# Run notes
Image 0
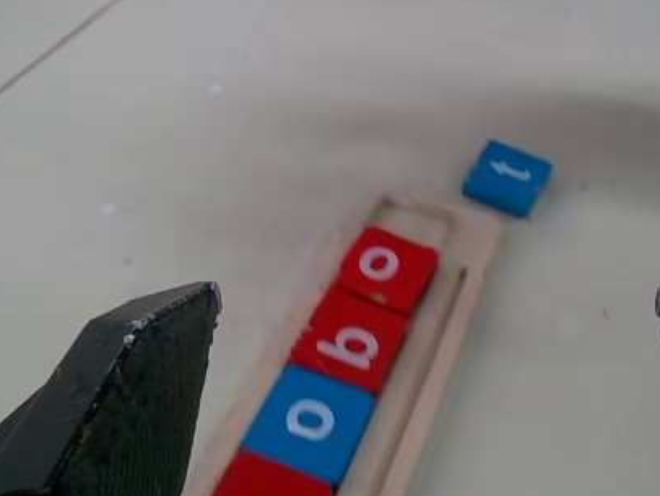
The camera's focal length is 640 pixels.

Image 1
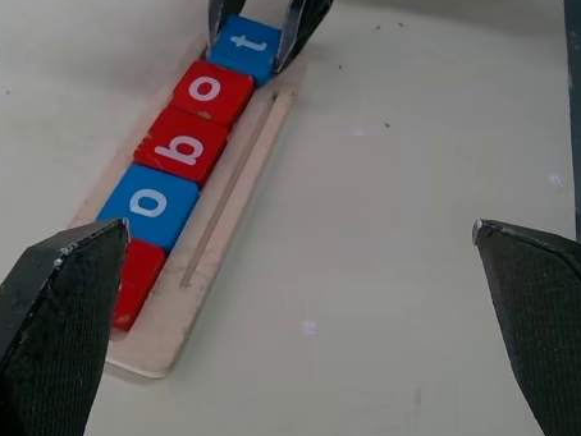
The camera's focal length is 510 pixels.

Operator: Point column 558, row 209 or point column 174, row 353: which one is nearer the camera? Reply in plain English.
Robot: Point column 174, row 353 is nearer.
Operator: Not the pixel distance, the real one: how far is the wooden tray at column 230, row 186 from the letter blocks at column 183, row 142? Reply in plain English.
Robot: Just about 0.027m.
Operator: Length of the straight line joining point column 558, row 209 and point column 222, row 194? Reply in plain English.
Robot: Around 0.139m, point to point.
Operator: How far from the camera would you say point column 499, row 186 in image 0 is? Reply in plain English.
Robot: It's roughly 0.254m from the lens.
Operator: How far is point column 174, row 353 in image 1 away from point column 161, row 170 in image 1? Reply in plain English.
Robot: Just about 0.073m.
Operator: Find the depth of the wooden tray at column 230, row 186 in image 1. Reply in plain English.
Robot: Approximately 0.204m.
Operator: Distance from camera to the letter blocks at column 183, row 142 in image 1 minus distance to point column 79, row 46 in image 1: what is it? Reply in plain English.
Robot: My estimate is -0.038m.
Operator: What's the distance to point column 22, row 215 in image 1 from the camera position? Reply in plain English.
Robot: Estimated at 0.191m.
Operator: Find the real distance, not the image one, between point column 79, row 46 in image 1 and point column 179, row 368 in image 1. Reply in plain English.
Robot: I get 0.171m.
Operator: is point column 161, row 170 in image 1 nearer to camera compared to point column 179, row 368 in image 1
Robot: no
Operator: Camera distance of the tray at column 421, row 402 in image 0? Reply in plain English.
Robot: The depth is 0.197m.
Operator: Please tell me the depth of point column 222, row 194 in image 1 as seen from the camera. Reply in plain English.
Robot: 0.200m.
